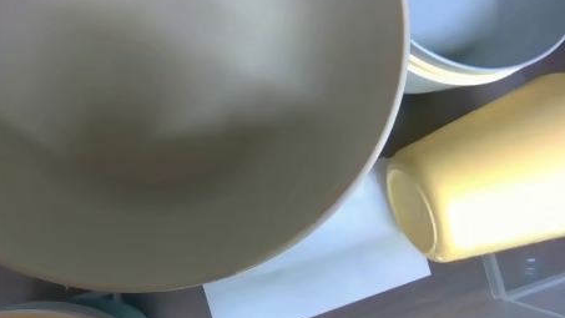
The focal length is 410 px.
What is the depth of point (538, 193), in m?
0.17
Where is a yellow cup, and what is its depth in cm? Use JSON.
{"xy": [514, 178], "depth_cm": 16.6}
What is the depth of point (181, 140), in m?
0.20
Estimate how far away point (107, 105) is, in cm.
19.0
